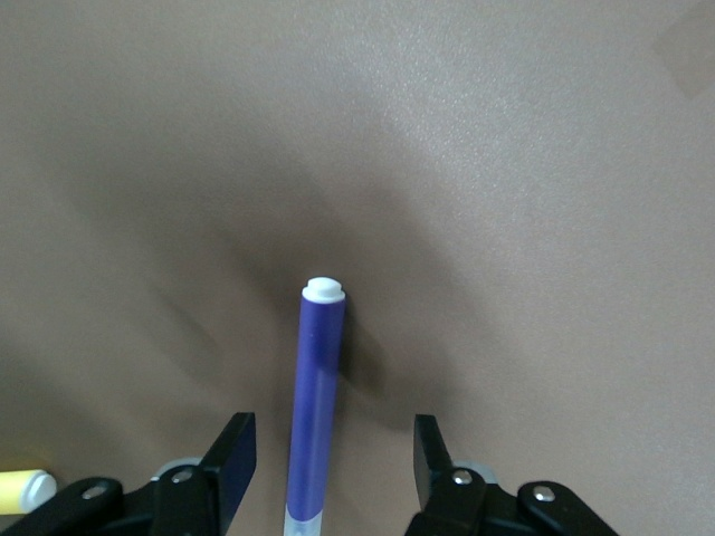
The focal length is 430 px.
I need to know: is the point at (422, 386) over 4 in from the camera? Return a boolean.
true
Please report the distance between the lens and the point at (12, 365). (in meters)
0.170 m
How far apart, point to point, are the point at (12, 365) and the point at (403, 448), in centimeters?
15.8 cm
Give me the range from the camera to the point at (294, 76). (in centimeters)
13.9 cm
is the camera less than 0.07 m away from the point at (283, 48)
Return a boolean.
false
